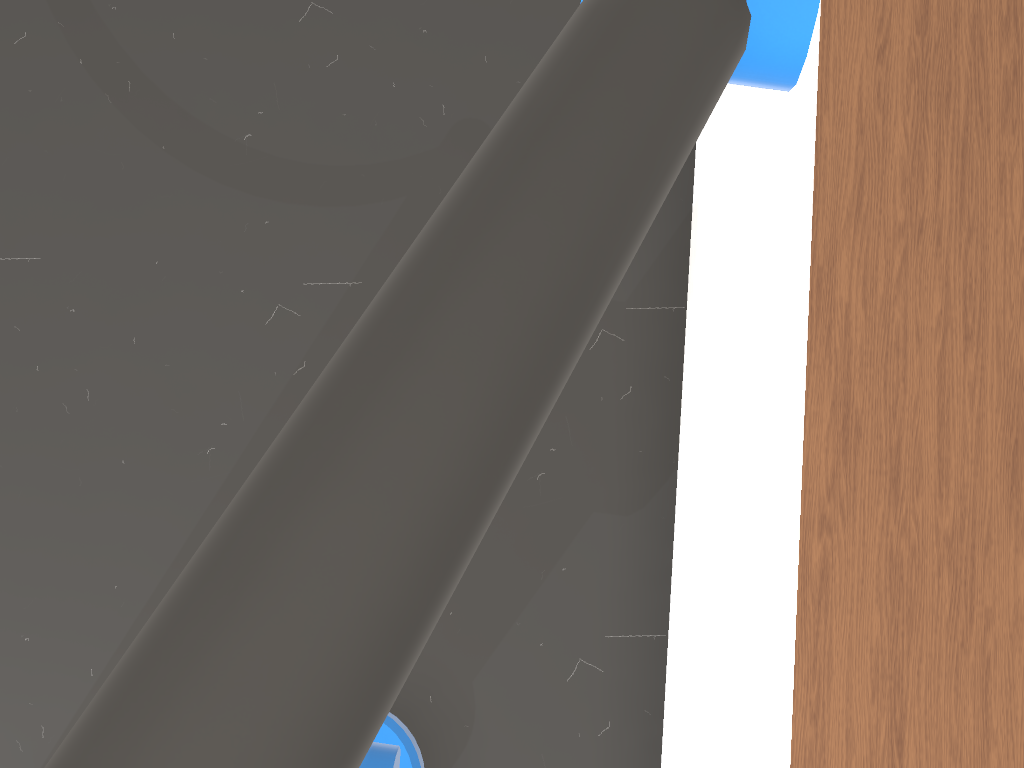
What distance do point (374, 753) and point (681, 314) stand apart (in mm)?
324

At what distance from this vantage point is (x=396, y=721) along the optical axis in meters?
0.744

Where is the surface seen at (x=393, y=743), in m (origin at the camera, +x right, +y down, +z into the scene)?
(-0.060, 0.183, 0.733)

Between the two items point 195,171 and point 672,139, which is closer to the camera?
point 672,139

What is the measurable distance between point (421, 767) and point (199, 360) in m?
0.254

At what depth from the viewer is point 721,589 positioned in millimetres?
597

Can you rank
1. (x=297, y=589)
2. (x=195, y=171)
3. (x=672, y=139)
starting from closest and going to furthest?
(x=297, y=589), (x=672, y=139), (x=195, y=171)

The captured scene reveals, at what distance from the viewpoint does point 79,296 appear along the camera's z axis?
81.1cm

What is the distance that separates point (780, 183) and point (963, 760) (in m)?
1.125

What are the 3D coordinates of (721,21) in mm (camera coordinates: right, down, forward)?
(57, -99, 394)

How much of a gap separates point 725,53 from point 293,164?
18.50 inches

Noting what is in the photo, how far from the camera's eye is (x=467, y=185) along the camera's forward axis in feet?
1.106

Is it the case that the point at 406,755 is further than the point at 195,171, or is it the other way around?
the point at 195,171

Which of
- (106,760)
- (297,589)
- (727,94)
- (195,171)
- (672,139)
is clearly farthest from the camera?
(195,171)

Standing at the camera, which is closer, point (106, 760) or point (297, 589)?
point (106, 760)

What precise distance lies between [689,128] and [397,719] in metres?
0.465

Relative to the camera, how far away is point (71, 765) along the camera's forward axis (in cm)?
23.4

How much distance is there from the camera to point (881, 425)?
5.202ft

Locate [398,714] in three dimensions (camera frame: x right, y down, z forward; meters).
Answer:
(-0.061, 0.176, 0.770)

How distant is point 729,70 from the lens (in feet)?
1.324

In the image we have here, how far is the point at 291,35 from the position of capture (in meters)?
0.841

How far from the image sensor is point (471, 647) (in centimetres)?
77.6

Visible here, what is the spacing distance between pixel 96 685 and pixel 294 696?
0.568 m
